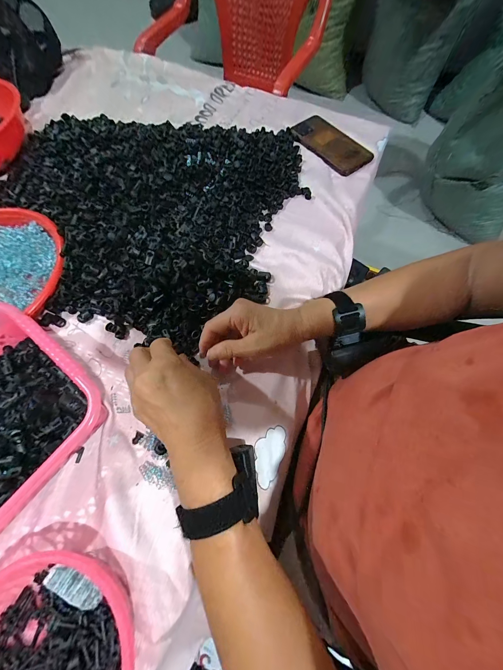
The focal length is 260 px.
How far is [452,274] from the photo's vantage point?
299 mm

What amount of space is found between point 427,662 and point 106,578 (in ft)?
0.85

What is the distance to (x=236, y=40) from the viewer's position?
0.80 meters

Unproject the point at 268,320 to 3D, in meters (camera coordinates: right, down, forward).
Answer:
(0.020, -0.017, 0.307)

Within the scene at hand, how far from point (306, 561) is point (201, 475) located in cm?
21.9

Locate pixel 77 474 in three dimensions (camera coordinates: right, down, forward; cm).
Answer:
(-20.8, 16.7, 31.1)

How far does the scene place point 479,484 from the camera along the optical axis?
0.553 feet

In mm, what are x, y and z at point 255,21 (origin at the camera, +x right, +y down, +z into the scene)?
(11, -916, 758)

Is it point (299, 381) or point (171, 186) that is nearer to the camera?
point (299, 381)

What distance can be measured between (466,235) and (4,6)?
152.6cm

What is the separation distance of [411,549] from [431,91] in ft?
6.43

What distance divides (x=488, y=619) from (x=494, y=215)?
125.9 cm

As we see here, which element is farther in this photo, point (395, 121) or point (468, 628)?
point (395, 121)

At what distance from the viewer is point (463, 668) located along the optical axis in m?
0.14

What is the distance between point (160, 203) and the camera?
1.429 feet

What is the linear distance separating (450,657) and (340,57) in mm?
1965

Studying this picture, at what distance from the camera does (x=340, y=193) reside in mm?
455

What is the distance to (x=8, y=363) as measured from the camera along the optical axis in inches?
12.90

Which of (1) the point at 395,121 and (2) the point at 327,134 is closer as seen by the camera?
(2) the point at 327,134

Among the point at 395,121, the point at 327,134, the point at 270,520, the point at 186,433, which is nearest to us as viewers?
the point at 186,433

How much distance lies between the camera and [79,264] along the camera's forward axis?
1.233 ft

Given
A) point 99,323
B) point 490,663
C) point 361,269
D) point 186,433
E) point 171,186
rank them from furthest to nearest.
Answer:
point 361,269
point 171,186
point 99,323
point 186,433
point 490,663

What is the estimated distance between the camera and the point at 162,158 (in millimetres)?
446
